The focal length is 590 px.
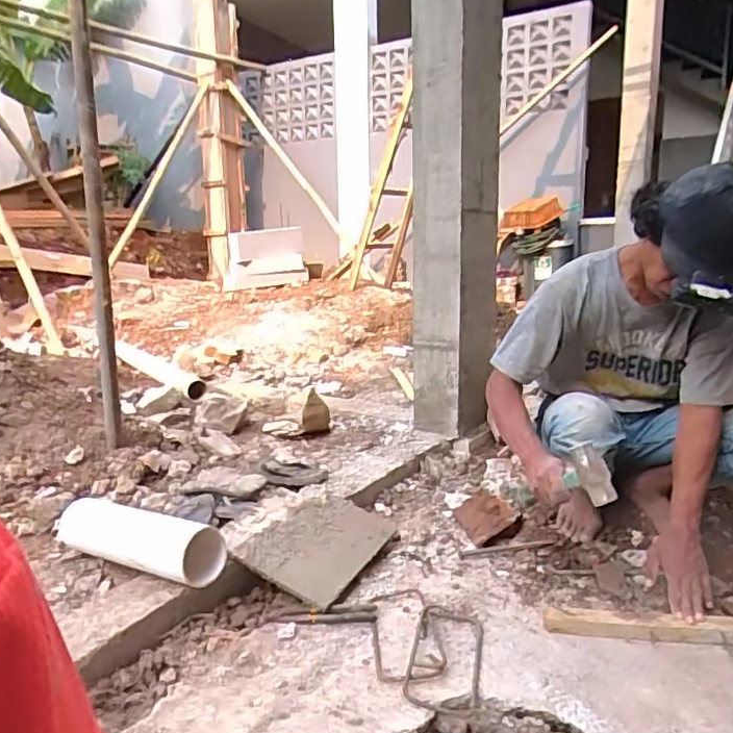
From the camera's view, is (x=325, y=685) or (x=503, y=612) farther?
(x=503, y=612)

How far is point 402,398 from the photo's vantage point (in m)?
2.46

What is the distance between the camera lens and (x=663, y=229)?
1.07 m

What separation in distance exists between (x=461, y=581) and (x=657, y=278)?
72.2 cm

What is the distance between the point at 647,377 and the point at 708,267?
301 mm

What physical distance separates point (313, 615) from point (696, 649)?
67.5 cm

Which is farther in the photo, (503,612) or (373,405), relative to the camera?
(373,405)

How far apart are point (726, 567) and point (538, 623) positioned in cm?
45.0

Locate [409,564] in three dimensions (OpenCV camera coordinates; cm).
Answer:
(9.5, 43.8, 130.8)

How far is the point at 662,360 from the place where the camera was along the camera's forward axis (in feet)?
4.11

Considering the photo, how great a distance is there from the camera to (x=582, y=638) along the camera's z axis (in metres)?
1.05

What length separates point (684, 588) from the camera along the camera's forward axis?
3.584ft

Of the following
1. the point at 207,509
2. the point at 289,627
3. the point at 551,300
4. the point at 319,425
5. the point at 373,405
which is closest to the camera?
the point at 289,627

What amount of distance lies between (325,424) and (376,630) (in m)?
0.98

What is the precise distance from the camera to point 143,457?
66.73 inches

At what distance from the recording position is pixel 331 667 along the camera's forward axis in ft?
3.27

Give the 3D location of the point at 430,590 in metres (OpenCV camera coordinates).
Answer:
(0.131, 0.461, 1.216)

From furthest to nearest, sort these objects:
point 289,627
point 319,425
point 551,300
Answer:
point 319,425 > point 551,300 > point 289,627

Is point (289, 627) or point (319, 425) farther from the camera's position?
point (319, 425)

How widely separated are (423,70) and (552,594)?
1696mm

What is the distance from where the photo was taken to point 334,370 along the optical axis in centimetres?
281.5

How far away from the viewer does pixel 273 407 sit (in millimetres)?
2466

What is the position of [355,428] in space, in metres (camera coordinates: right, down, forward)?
(-0.039, 0.222, 2.115)
